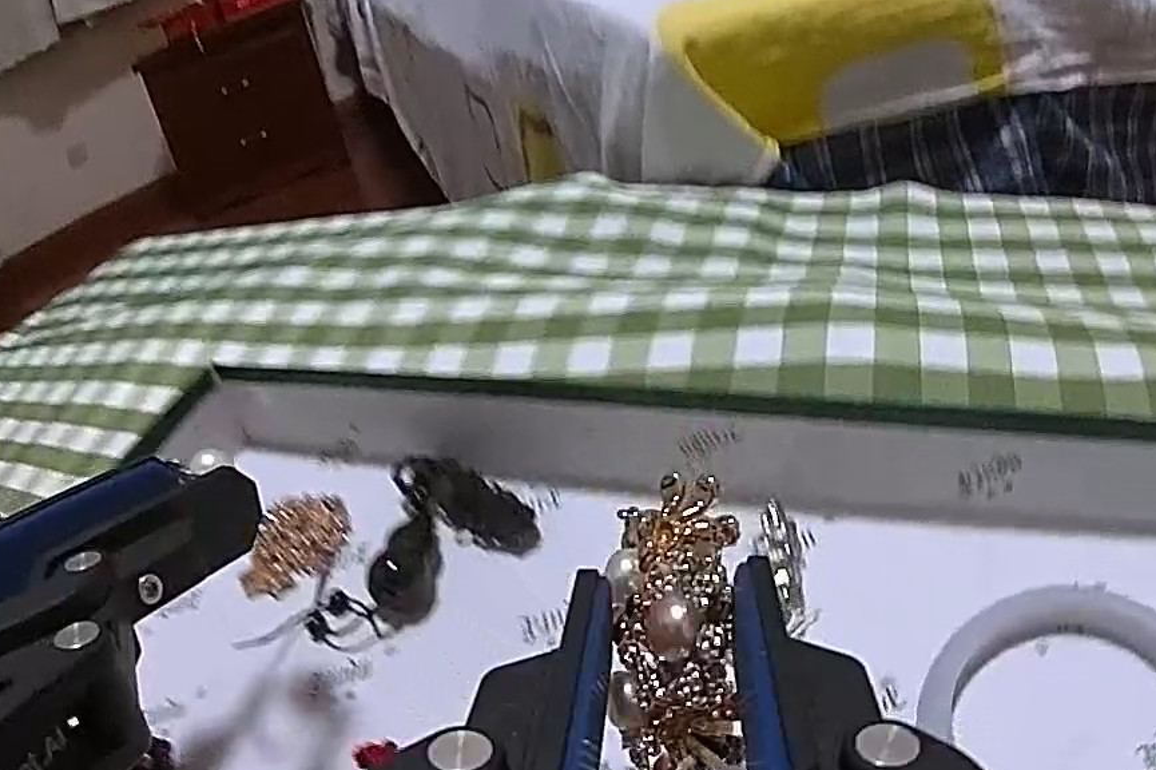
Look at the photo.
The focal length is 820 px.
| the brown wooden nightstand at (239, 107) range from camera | 175.0 cm |
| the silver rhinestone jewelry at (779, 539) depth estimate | 20.2 cm |
